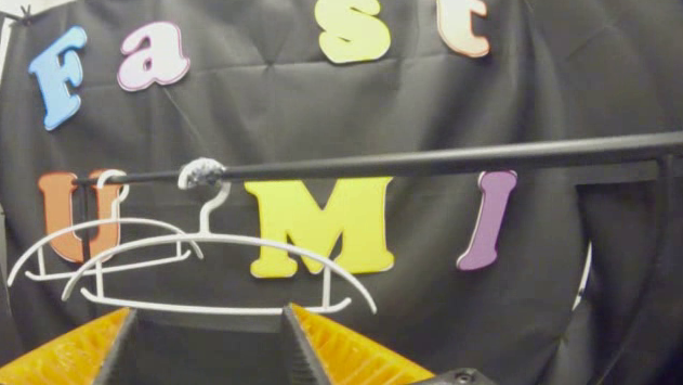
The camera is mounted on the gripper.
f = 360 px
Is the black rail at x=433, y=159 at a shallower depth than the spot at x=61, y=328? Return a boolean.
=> True
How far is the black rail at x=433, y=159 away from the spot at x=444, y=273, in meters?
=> Around 0.676 meters
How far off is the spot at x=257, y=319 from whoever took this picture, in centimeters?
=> Around 79.4 centimeters
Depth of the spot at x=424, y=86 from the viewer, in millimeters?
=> Around 858 millimeters
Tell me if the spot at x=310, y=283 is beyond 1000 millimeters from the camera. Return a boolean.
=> False
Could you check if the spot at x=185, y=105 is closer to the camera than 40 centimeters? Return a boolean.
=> False
